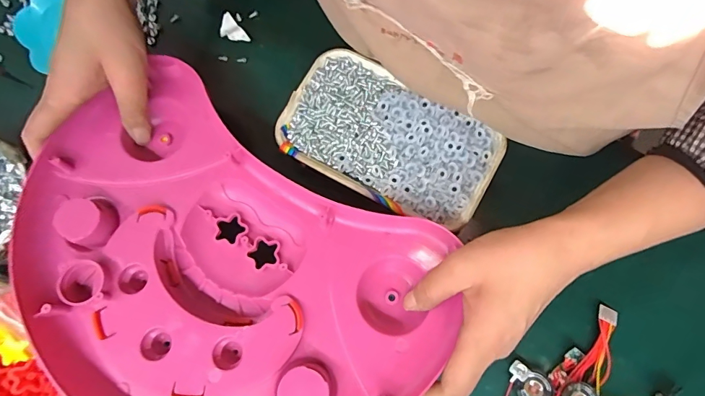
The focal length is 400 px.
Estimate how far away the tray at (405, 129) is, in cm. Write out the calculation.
Edges: (292, 92), (484, 196)
Real size ≈ 18.0 cm
Apparent size = √((484 − 292)² + (196 − 92)²) = 218 px
Depth = focal length × real size / apparent size = 400 × 18.0 / 218 = 33.0 cm
